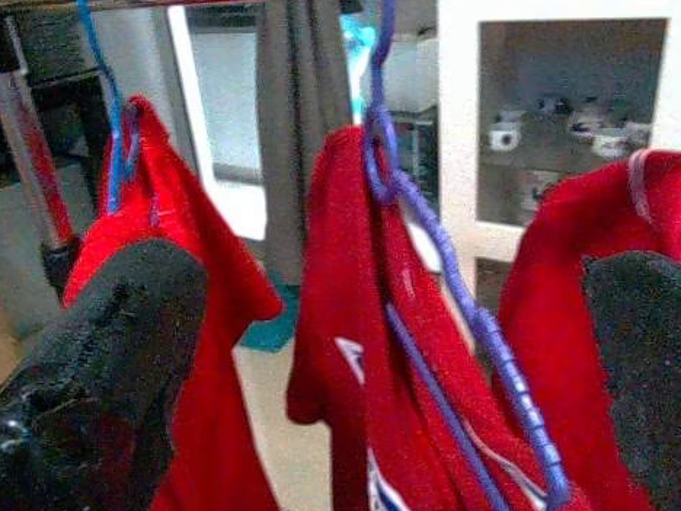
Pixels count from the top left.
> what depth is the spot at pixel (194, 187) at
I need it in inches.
16.8in.
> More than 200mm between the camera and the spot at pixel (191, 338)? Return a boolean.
False
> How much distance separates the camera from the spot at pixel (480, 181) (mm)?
961mm.
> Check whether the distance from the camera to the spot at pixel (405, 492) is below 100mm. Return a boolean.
False
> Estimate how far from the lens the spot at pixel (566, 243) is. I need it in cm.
31.5cm.
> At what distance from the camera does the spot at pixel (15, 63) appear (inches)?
16.1in.
